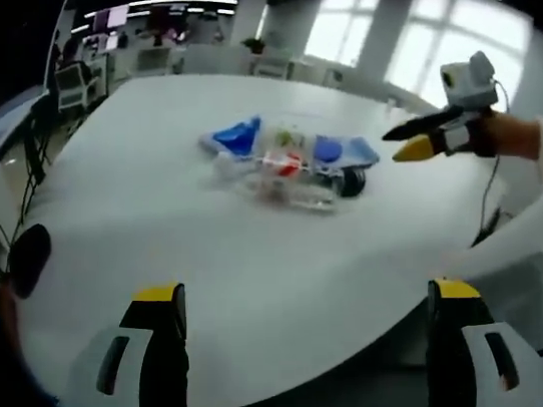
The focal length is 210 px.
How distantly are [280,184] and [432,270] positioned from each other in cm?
25.5

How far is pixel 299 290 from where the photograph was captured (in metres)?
0.200

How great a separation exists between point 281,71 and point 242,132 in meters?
3.094

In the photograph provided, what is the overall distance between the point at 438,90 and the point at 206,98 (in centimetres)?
253.5

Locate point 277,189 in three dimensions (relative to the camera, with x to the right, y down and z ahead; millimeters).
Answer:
(7, -18, 281)

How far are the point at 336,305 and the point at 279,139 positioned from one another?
0.225 meters

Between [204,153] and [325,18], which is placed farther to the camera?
[325,18]

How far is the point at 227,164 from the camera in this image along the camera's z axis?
0.958ft

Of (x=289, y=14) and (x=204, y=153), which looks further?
(x=289, y=14)

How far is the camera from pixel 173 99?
559 millimetres

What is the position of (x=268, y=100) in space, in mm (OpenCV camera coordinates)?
(-16, -350, 671)

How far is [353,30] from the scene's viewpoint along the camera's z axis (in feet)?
8.110

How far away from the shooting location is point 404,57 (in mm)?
1886

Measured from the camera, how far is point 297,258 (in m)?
0.230

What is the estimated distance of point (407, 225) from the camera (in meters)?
0.303

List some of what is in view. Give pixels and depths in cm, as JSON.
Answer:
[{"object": "bottle", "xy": [294, 169], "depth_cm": 26.7}, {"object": "white table", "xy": [159, 219], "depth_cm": 23.4}]

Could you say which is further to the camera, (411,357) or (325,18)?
(325,18)

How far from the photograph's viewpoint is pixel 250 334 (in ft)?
0.524
